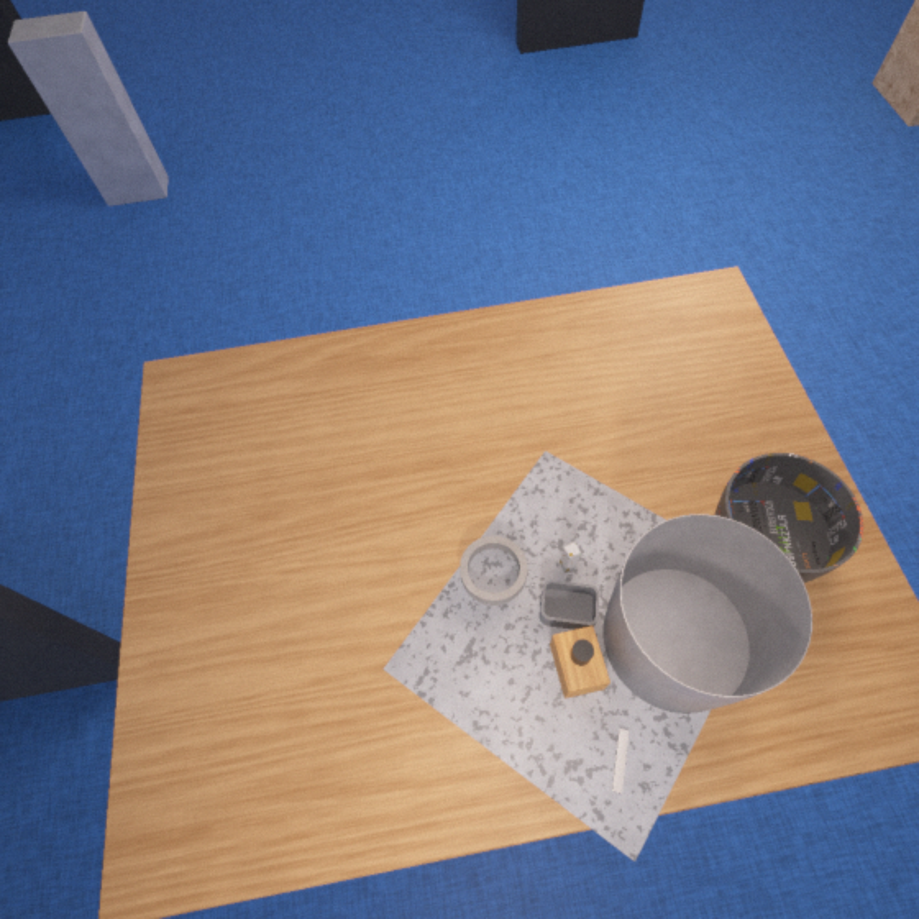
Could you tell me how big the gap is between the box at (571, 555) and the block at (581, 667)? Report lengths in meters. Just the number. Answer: 0.095
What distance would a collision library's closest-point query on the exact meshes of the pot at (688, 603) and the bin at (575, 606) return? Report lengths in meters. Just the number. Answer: 0.009
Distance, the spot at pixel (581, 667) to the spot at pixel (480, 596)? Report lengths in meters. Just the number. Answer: 0.169
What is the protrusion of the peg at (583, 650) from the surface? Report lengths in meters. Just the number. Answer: 0.028
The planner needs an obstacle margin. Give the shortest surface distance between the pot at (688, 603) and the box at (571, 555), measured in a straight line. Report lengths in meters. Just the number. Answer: 0.062
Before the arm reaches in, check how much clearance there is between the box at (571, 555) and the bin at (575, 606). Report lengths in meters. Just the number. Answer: 0.024
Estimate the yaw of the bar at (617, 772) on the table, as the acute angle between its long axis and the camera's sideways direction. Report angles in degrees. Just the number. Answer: 76
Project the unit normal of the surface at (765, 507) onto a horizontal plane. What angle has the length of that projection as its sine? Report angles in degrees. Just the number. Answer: 0
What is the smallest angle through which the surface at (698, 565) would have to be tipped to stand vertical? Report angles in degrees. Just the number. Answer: 4
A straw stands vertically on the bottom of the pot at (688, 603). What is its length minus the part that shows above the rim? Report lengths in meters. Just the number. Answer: 0.173
